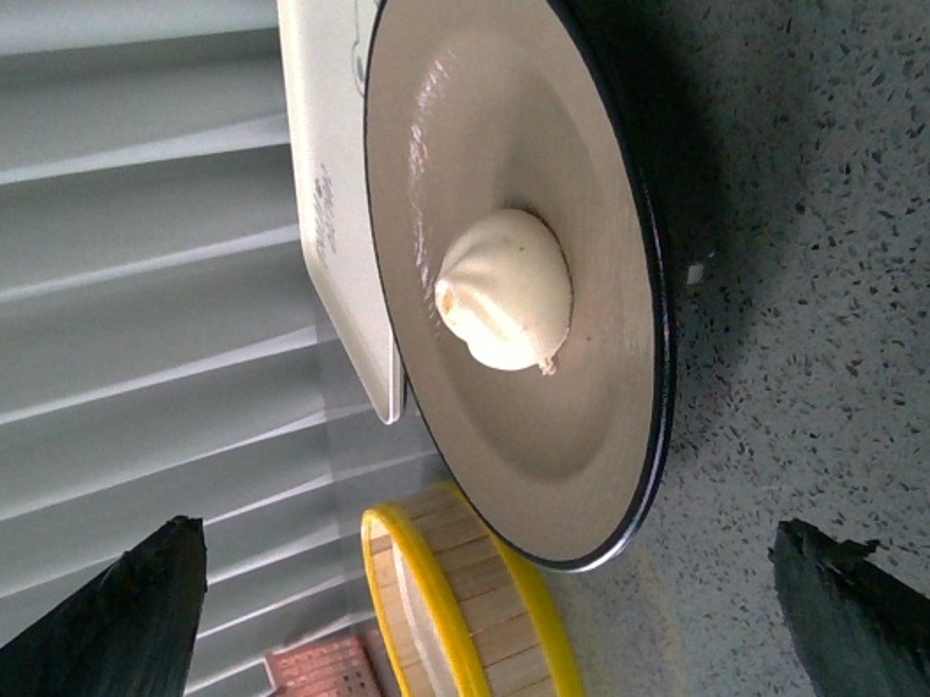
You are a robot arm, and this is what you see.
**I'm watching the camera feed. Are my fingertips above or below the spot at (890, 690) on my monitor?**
above

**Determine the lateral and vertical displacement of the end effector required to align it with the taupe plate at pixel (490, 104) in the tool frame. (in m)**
right: 0.019m, up: 0.028m

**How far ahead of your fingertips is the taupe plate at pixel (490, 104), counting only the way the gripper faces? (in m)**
0.200m

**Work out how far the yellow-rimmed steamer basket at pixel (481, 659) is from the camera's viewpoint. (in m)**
0.372m

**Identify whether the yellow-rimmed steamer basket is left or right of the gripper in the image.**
right

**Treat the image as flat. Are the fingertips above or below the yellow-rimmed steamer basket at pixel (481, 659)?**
above

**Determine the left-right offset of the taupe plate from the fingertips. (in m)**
right: 0.019m

